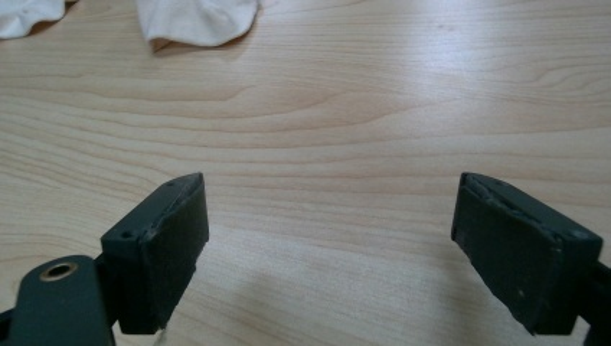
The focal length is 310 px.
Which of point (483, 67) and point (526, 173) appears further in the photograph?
point (483, 67)

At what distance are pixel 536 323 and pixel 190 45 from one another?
0.772 feet

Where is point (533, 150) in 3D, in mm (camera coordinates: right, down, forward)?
(92, -9, 125)

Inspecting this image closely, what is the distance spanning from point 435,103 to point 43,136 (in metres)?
0.222

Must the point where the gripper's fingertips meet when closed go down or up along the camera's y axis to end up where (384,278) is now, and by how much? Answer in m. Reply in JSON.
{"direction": "down", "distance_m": 0.030}

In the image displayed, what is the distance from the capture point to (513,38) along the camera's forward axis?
6.59 inches

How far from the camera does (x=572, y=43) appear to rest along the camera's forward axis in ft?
0.518

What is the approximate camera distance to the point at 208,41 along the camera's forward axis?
0.217m

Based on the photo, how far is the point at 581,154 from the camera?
0.121m

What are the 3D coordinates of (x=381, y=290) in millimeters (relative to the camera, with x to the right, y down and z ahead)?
(25, 39, 104)

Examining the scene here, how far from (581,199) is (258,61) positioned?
171 millimetres

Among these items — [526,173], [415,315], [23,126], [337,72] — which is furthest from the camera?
[23,126]

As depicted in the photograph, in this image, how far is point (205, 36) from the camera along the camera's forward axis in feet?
0.717

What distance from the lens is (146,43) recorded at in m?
0.232

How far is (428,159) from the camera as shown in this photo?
0.431ft

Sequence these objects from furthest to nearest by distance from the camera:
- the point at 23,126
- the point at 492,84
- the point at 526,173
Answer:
the point at 23,126
the point at 492,84
the point at 526,173

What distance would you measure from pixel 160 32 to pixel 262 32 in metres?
0.068

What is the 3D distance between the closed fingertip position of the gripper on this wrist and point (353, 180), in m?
0.022

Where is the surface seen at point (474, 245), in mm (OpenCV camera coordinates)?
(45, 20, 83)

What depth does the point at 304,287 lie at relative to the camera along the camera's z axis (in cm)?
10.9

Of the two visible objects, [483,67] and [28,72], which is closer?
[483,67]

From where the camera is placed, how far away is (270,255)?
0.118 m

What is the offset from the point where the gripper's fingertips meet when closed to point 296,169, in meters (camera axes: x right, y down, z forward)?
(-0.013, -0.008, 0.027)

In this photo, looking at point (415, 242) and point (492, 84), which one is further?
point (492, 84)

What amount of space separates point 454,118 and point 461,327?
3.47 inches

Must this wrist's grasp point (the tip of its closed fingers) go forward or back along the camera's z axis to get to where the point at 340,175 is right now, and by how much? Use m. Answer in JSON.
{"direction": "forward", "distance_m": 0.022}

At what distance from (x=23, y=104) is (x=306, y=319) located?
0.239 m
